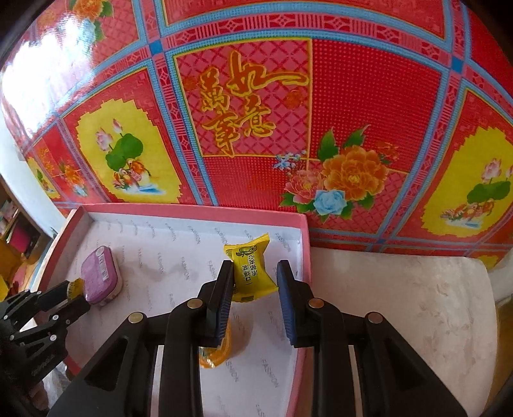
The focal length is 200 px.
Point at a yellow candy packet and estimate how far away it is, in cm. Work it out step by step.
Position in the image: (253, 284)
Endpoints: (246, 243), (255, 299)
Span in pixels = sqrt((255 - 246)**2 + (299 - 243)**2) = 57 px
Real span ~ 3.5 cm
Depth = focal length * real span / span in pixels = 200 * 3.5 / 57 = 12.3 cm
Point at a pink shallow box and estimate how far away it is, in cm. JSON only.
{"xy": [166, 249], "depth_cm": 16.5}
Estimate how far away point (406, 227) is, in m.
0.123
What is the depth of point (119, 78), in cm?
7.4
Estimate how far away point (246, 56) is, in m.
0.065
